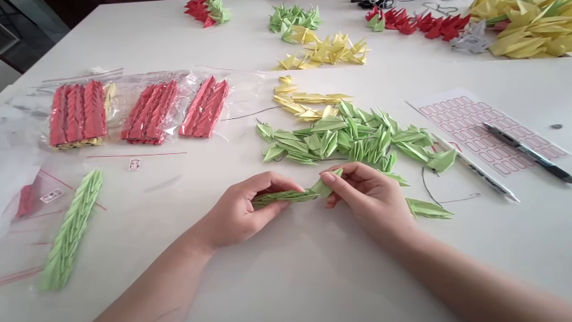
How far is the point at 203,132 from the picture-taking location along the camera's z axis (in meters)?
0.349

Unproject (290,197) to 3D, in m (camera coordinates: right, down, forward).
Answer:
(0.003, 0.056, 0.276)

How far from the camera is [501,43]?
19.87 inches

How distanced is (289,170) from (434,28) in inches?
23.75

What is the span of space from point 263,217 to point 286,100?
0.875ft

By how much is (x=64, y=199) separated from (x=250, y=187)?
0.288 metres

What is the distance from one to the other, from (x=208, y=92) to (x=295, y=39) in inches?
12.75

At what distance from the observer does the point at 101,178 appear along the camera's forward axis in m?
0.305

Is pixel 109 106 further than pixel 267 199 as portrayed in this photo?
Yes

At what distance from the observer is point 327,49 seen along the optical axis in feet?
1.499

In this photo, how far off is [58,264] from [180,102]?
336 millimetres

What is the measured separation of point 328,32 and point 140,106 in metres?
0.531

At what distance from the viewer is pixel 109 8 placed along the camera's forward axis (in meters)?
0.602

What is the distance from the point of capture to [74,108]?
12.70 inches

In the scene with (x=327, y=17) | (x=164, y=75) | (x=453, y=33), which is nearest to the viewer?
(x=164, y=75)

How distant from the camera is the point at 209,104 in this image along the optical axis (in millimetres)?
372

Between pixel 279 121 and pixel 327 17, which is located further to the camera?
pixel 327 17

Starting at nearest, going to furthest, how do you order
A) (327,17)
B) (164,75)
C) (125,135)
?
(125,135)
(164,75)
(327,17)

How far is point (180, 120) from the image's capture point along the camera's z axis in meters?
0.353

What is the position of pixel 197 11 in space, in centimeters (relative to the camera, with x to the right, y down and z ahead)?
(-27.3, -61.9, 58.5)

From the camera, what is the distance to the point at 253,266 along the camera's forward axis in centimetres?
26.8

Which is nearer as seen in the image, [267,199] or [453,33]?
[267,199]

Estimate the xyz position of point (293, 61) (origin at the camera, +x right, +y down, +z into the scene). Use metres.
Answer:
(0.017, -0.286, 0.451)
